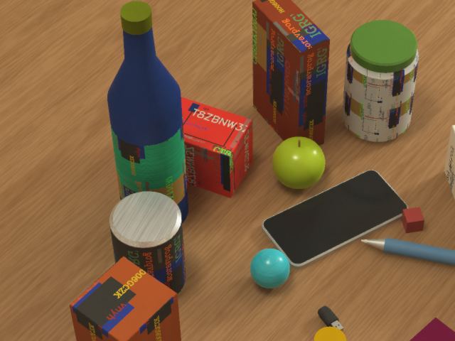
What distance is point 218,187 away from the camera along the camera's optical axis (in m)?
1.442

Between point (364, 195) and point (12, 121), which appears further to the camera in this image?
point (12, 121)

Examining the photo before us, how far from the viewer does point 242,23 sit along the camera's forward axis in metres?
1.642

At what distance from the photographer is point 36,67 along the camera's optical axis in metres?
1.595

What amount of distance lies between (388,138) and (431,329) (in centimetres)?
29.8

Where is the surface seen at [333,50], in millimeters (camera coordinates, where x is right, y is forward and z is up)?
(135, 1606, 153)

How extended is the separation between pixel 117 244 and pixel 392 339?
0.303 metres

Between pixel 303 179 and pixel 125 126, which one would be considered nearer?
pixel 125 126

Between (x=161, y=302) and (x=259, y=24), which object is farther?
(x=259, y=24)

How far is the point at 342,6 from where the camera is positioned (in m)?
1.660

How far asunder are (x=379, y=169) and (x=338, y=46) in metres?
0.212

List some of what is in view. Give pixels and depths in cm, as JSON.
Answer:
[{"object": "cube", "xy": [412, 219], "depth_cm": 139.8}, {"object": "phone", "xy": [334, 219], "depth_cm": 141.5}]

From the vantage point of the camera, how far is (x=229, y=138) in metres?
1.411

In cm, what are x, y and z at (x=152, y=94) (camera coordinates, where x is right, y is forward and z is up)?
(-7.5, 126.4, 7.7)

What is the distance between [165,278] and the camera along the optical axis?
131.8 cm

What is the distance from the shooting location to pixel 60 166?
4.873ft

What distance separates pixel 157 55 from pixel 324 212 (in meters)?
0.333

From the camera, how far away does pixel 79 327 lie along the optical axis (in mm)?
1138
